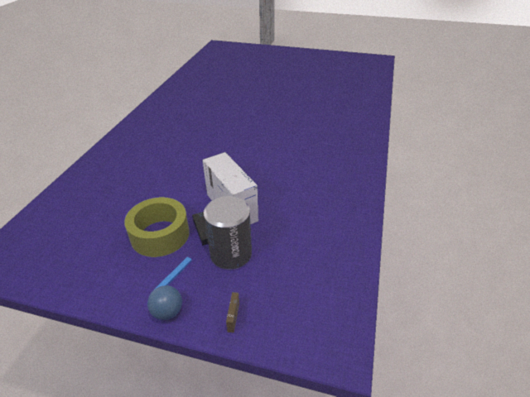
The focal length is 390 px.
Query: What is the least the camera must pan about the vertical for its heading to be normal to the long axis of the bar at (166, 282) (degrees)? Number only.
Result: 58
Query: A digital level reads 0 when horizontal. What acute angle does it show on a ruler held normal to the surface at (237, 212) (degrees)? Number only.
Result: 90
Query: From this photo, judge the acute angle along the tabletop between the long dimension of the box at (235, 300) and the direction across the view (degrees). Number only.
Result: 84
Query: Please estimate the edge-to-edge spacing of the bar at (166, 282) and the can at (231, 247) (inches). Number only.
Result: 1.3
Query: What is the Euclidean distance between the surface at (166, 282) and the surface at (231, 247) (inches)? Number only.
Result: 4.9
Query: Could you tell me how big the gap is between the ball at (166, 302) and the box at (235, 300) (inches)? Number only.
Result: 2.9
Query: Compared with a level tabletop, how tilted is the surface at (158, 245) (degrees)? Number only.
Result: 90
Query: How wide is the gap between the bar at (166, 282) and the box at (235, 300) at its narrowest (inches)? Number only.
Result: 4.4
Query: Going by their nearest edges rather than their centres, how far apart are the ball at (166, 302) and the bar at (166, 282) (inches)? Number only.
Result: 0.7
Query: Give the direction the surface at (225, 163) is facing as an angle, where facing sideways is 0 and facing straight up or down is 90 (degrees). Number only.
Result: 90
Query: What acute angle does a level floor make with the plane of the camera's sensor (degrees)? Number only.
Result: 50
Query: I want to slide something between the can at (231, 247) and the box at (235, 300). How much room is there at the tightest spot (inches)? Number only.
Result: 2.5
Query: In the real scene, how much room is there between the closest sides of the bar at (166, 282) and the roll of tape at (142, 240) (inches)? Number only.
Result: 1.2
